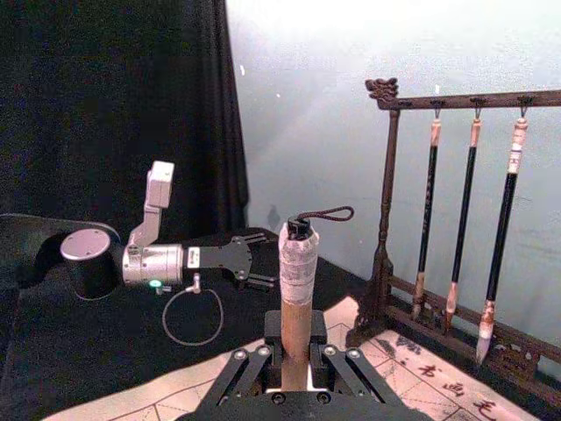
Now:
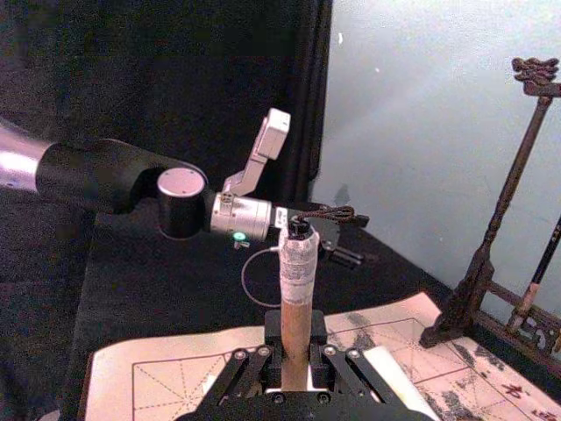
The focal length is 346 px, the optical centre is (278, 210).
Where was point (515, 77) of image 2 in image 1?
[370, 96]
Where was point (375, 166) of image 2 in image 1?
[294, 184]
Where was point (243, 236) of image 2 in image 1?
[158, 283]
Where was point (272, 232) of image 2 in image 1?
[186, 273]
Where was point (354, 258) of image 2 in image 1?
[267, 282]
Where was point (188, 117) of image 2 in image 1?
[106, 169]
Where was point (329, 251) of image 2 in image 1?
[243, 280]
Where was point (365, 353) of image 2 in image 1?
hidden
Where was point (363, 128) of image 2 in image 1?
[277, 151]
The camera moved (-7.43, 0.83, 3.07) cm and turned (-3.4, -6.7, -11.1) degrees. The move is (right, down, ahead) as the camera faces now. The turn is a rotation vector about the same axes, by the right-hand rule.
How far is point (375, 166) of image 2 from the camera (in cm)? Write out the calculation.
Match in image 1: (294, 184)
Lens distortion: small
Without the rotation = (294, 184) rotated by (3.4, 6.7, 11.1) degrees = (342, 170)
Parallax in x = 342 − 375 = -33 px
Pixels from centre = 342 − 278 = 64 px
Depth = (focal length × move right − pixels from centre × move ahead) ÷ parallax = (346 × (-7.43) − 64 × 3.07) ÷ (-33) = (-2570.78 − 196.48) ÷ (-33) = -2767.26 ÷ (-33) = 83.9 cm
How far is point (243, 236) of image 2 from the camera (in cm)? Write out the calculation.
Match in image 1: (158, 283)
Lens distortion: small
Without the rotation = (158, 283) rotated by (3.4, 6.7, 11.1) degrees = (193, 240)
Parallax in x = 193 − 243 = -50 px
Pixels from centre = 193 − 278 = -85 px
Depth = (focal length × move right − pixels from centre × move ahead) ÷ parallax = (346 × (-7.43) − (-85) × 3.07) ÷ (-50) = (-2570.78 − (-260.95)) ÷ (-50) = -2309.83 ÷ (-50) = 46.2 cm
